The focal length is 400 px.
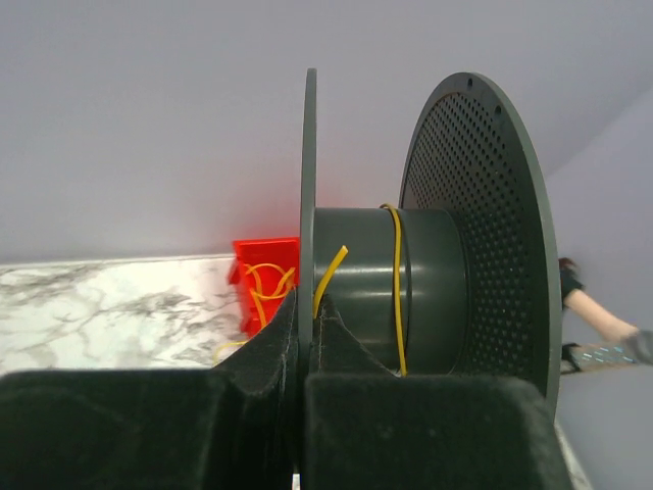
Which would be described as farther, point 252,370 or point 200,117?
point 200,117

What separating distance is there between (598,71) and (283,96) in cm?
50.1

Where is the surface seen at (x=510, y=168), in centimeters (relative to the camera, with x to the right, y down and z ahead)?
(5.9, -2.6, 13.0)

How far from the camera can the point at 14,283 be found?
554 mm

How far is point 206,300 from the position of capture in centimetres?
65.5

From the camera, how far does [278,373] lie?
7.6 cm

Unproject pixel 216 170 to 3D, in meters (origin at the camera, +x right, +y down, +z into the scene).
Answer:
(-0.154, -0.108, 0.545)

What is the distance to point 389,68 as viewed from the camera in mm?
489

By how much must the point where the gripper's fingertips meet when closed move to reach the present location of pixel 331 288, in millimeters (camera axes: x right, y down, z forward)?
(7, -4, 5)

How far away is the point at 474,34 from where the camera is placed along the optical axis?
1.585 ft

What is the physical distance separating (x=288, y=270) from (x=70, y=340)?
34.5cm

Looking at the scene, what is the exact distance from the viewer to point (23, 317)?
0.536 meters

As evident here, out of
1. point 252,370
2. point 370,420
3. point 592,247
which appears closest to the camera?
point 370,420

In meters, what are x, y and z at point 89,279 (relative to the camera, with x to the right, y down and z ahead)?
(-0.363, 0.044, 0.599)

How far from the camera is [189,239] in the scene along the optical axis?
0.656m

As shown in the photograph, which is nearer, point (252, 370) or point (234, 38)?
point (252, 370)

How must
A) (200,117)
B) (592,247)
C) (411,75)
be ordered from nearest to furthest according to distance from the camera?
1. (200,117)
2. (411,75)
3. (592,247)

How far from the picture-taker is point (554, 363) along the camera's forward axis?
10.9cm

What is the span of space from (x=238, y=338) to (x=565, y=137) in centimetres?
69.8

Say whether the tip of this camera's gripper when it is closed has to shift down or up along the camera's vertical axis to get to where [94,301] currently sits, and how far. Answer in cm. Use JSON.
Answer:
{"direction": "down", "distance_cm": 5.8}

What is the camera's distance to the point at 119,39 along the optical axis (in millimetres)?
364

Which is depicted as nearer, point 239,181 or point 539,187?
point 539,187

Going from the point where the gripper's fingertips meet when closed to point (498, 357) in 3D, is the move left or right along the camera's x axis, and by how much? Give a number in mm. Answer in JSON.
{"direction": "right", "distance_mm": 63}

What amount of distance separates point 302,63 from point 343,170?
0.209 meters

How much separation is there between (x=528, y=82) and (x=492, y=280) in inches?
22.26

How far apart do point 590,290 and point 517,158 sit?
2.704ft

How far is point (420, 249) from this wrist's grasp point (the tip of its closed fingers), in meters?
0.049
